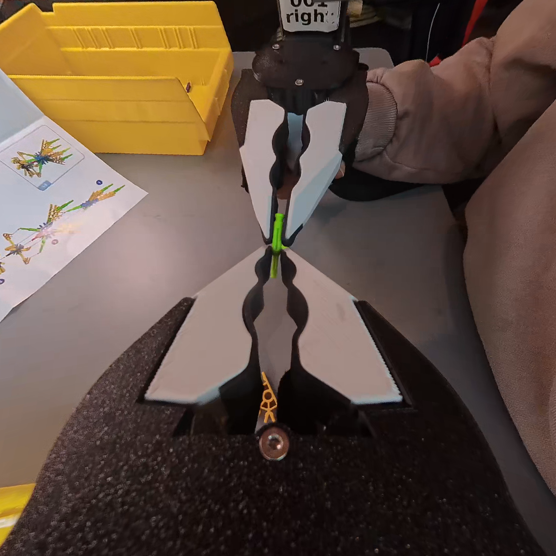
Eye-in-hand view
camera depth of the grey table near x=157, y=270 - 280 millimeters.
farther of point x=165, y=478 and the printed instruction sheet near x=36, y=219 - The printed instruction sheet near x=36, y=219.
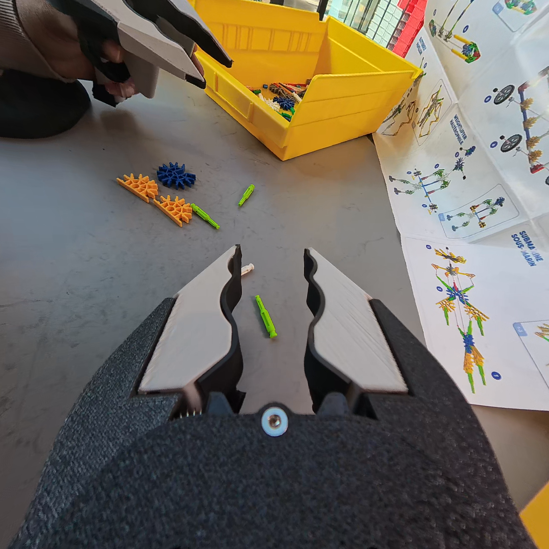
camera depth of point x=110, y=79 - 244 millimeters.
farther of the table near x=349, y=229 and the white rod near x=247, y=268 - The table.
